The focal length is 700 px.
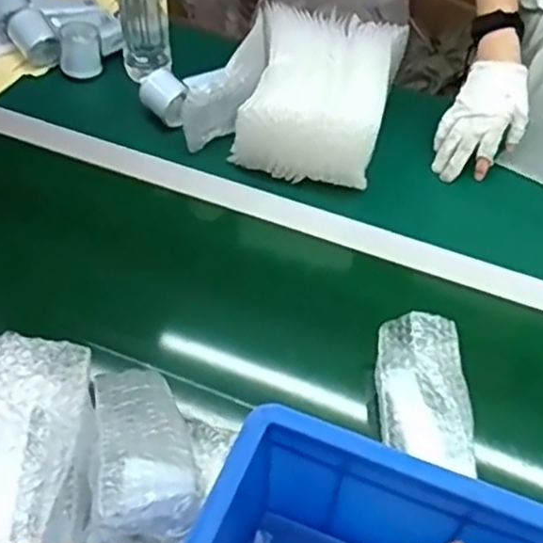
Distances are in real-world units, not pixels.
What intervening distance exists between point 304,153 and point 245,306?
0.300 metres

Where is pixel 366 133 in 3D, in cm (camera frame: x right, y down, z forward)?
(10.9, -15.8, 80.7)

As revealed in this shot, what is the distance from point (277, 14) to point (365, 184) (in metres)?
0.237

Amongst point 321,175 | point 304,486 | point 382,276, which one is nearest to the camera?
point 304,486

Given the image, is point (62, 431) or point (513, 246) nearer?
point (62, 431)

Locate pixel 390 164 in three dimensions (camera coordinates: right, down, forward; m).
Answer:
(0.152, -0.137, 0.900)

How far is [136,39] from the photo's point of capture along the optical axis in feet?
3.237

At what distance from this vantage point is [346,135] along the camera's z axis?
2.635ft

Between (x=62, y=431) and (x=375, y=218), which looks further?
(x=375, y=218)

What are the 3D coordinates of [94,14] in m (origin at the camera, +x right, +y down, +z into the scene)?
(-0.262, -0.380, 1.053)

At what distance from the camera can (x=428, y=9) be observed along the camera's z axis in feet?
6.475

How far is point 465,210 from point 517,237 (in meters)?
0.073

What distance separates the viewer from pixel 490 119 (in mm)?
880

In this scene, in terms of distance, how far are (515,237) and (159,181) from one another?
468 millimetres

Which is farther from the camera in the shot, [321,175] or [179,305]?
[179,305]

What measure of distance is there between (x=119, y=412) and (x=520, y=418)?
769 millimetres

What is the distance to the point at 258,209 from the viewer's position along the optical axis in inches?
36.38

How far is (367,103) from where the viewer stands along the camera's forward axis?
0.802m

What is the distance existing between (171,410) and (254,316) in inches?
18.27

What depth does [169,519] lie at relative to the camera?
1.575 ft

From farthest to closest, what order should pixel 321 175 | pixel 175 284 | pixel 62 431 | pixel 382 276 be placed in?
1. pixel 175 284
2. pixel 382 276
3. pixel 321 175
4. pixel 62 431

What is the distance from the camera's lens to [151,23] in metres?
0.969

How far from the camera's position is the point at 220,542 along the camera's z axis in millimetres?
472
